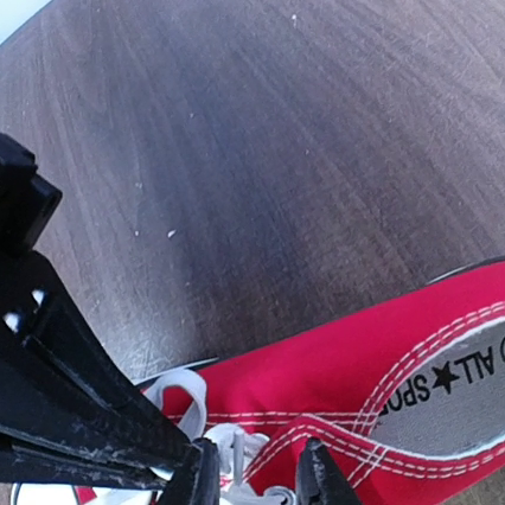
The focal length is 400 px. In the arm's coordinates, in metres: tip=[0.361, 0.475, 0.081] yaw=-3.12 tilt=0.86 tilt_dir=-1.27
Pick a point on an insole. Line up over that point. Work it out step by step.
Insole: at (483, 387)
Going straight down, the gripper lands at: (269, 449)
Error right in the image ~ 0.067 m
Error up in the image ~ 0.012 m
Image right, in the arm's axes = (cos(yaw), sin(yaw)) = (cos(-3.12), sin(-3.12)) = (-1.000, -0.022)
Image up, in the arm's axes = (-sin(yaw), cos(yaw)) = (0.022, -1.000)
Move = error right * image right + error up * image up = 0.067 * (-1.000, -0.022) + 0.012 * (0.022, -1.000) = (-0.067, -0.013) m
Target = tip + move = (0.361, 0.475) + (-0.067, -0.013) = (0.294, 0.462) m
Length of the move = sqrt((-0.067)**2 + (-0.013)**2) = 0.068 m
Lined up before moving (within 0.02 m)? 0.068 >= 0.02, so no
